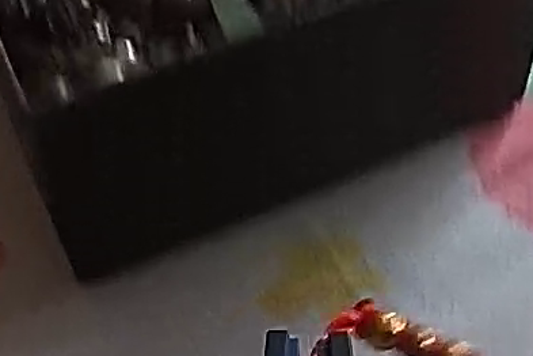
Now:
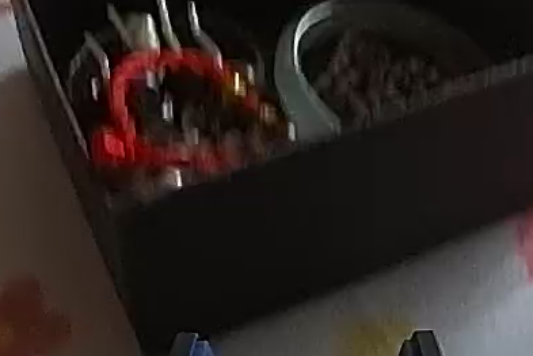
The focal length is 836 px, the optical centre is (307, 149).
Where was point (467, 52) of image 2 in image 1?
out of view
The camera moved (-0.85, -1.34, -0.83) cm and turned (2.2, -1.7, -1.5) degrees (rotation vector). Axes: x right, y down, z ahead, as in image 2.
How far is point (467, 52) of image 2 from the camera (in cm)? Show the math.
In image 1: out of view, so can't triangulate
Depth ≈ 24.3 cm
